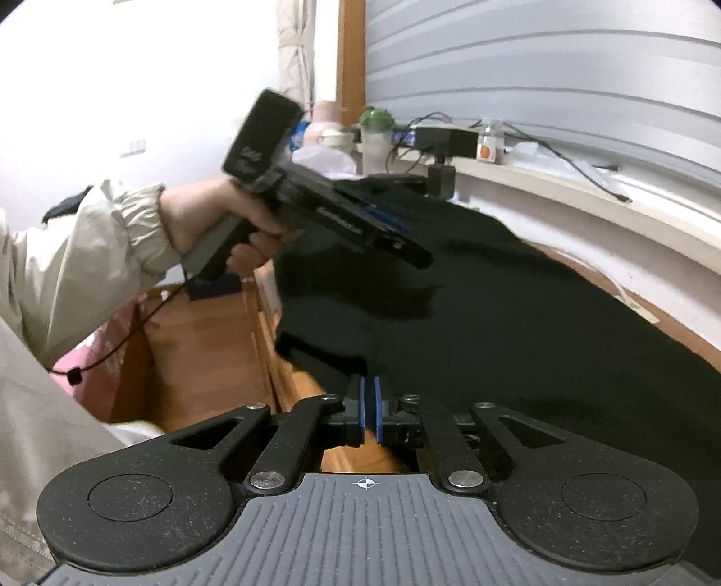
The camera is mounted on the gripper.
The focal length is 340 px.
Q: What's the z-distance of pixel 244,341 from the camera?
a. 835 mm b. 2928 mm c. 1564 mm
A: c. 1564 mm
Q: Could you tell me how far apart pixel 256,22 and the windowsill at 541,180 really are?
a. 1057 mm b. 1776 mm
A: b. 1776 mm
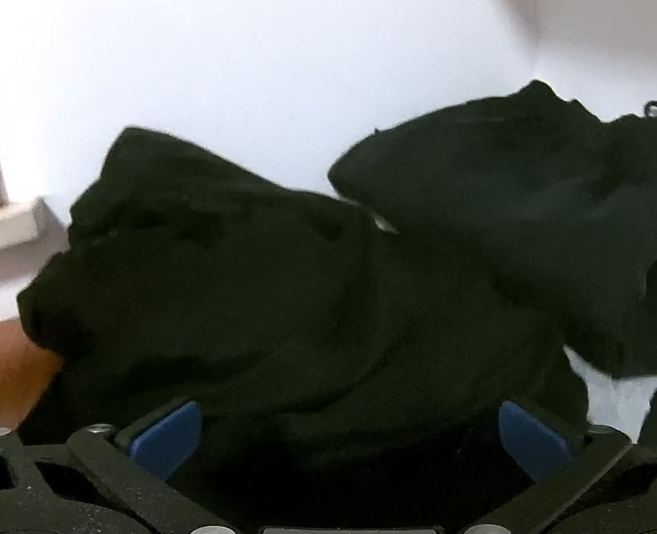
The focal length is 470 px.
Q: What's the z-distance of pixel 447,72 from the camera?
a. 989 mm b. 480 mm c. 2038 mm
A: b. 480 mm
Q: Could you tell me how far apart pixel 269,145 and pixel 533,5 really are?
a. 219 mm b. 609 mm c. 365 mm
A: c. 365 mm
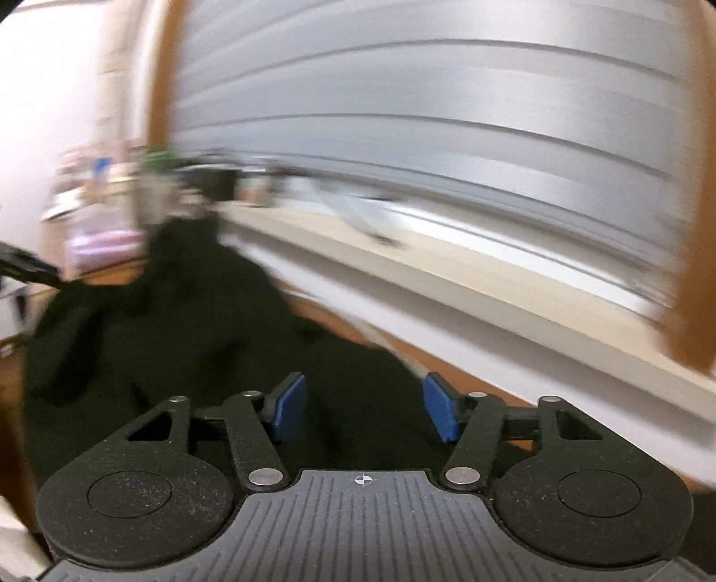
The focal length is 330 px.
Q: What's the z-distance of pixel 494,376 from the camera?
a. 614 mm b. 346 mm
A: b. 346 mm
Q: Could you tell me how far apart pixel 583,95 and pixel 455,280 really are?
a. 1192 mm b. 265 mm c. 125 mm d. 562 mm
A: b. 265 mm
